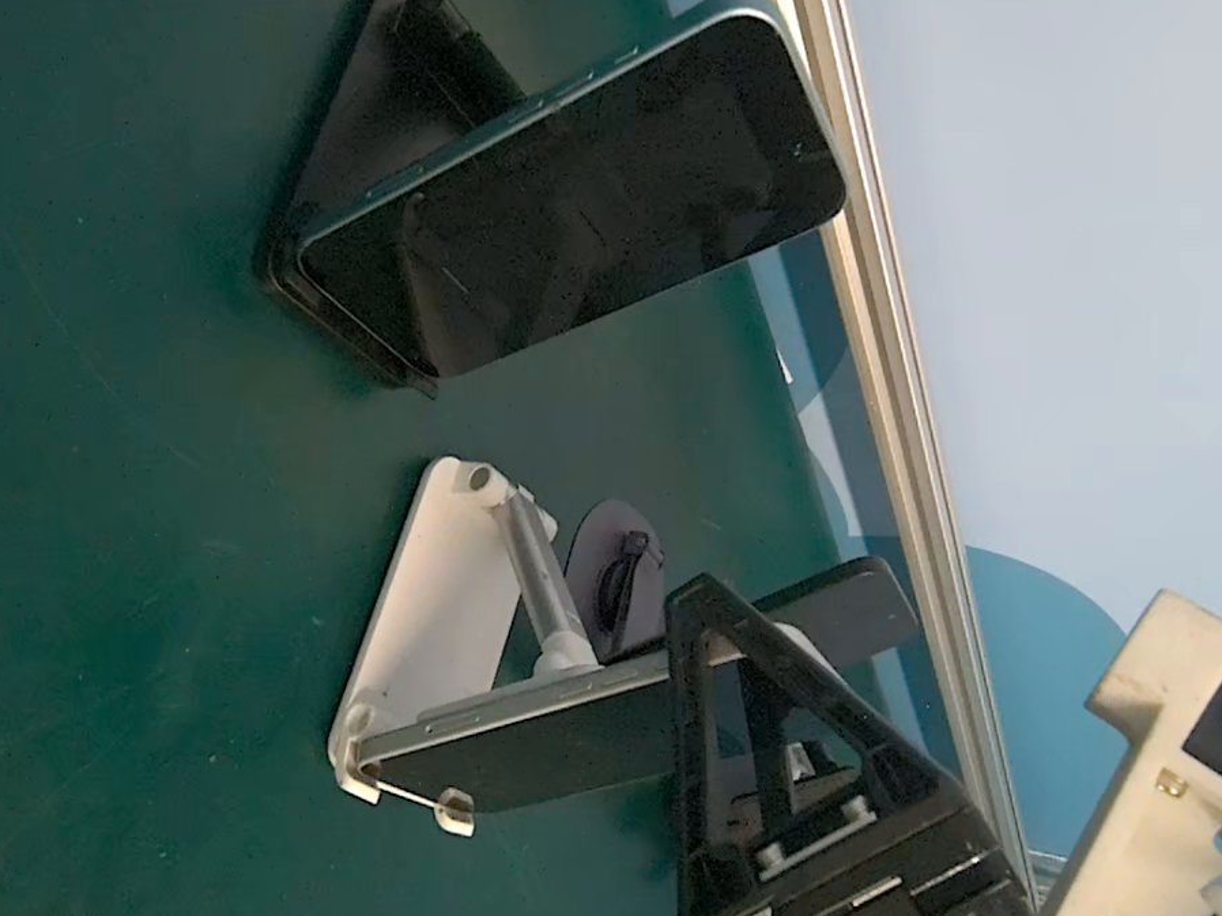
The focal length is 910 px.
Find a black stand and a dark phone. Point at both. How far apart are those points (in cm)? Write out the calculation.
Black stand: at (423, 80), depth ≈ 31.5 cm
Dark phone: at (668, 161), depth ≈ 22.9 cm
Difference across the image ≈ 9.3 cm
Depth difference = 31.5 - 22.9 = 8.6 cm
Straight-line distance = √(difference across the image² + depth difference²) = √(9.3² + 8.6²) = 12.7 cm
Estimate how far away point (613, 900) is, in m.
0.437
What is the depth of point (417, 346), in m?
0.297
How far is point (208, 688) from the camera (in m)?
0.264
